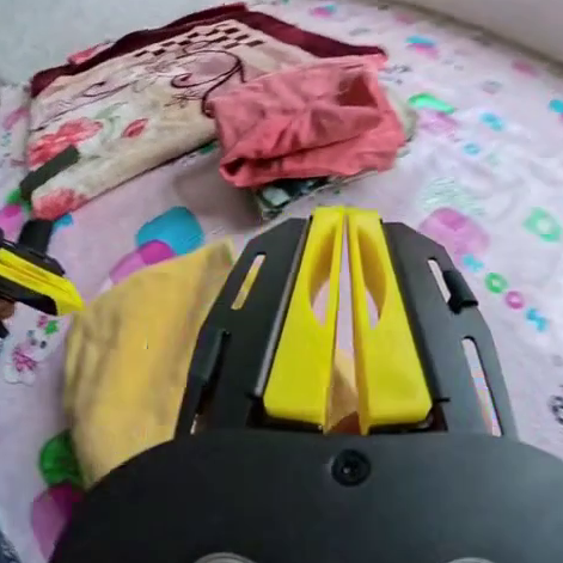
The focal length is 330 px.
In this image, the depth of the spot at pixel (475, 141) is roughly 0.907 meters.
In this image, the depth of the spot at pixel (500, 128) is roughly 0.939 meters.
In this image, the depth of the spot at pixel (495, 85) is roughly 1.118 meters.
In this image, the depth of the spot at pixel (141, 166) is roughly 0.918 meters.
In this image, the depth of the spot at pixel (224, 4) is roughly 1.773 meters.
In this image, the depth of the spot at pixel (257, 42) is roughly 1.365 meters.
